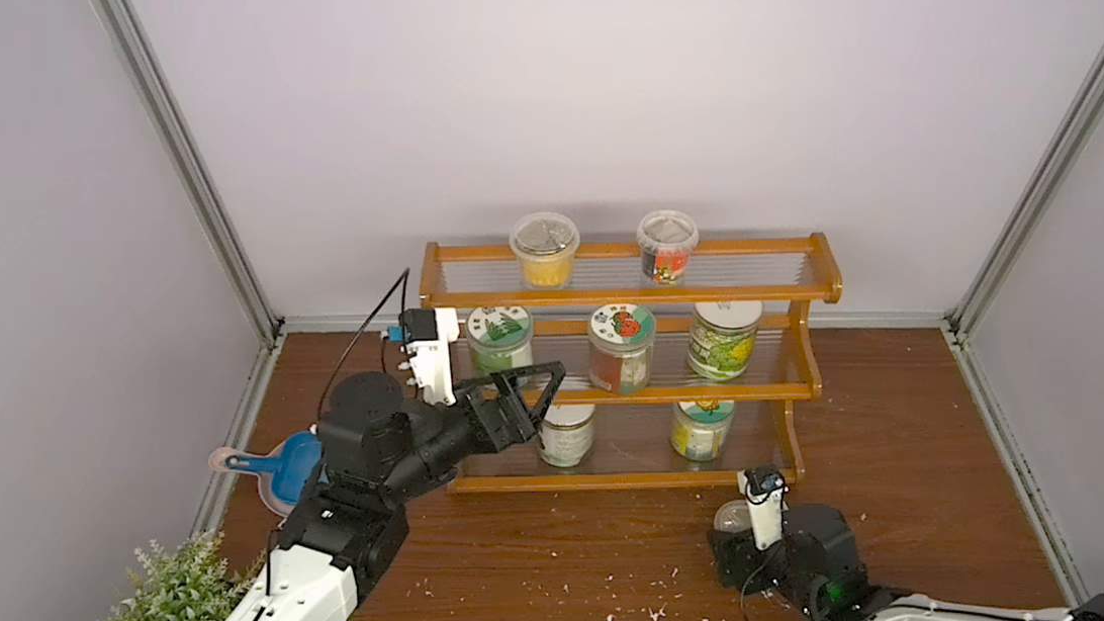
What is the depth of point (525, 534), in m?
0.988
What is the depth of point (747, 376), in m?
0.982
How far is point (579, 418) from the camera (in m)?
0.965
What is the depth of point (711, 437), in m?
0.997
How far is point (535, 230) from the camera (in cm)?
85.1
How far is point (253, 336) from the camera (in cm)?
126.4
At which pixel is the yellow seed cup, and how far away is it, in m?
(544, 242), 0.837 m
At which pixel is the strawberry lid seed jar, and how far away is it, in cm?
(622, 334), 88.8 cm
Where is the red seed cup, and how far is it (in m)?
(666, 237), 0.841 m
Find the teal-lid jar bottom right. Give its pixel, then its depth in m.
(700, 431), 0.994 m
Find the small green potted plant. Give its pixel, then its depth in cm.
(170, 584), 75.7 cm
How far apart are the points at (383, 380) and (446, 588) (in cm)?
43.8
